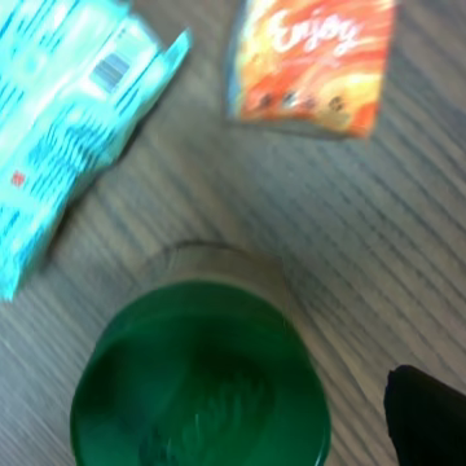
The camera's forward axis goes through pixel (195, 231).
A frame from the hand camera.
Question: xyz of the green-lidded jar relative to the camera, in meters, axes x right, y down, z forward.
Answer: [0.001, 0.039, 0.101]

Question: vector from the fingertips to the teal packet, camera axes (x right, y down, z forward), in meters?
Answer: [-0.068, -0.076, 0.062]

